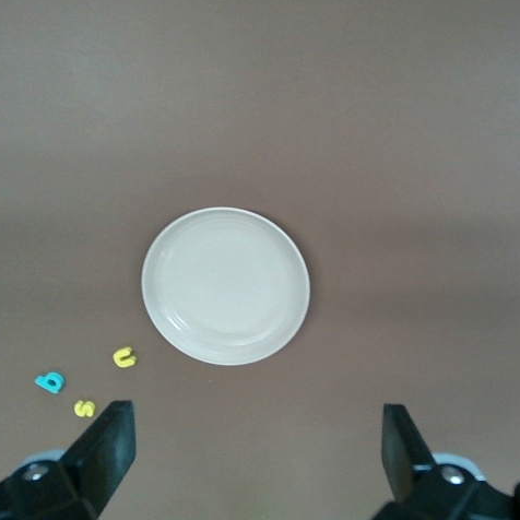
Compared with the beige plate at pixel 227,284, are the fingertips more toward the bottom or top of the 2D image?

bottom

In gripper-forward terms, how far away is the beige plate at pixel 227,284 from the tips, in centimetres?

35.7

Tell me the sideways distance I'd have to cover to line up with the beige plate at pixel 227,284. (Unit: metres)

0.062 to the left

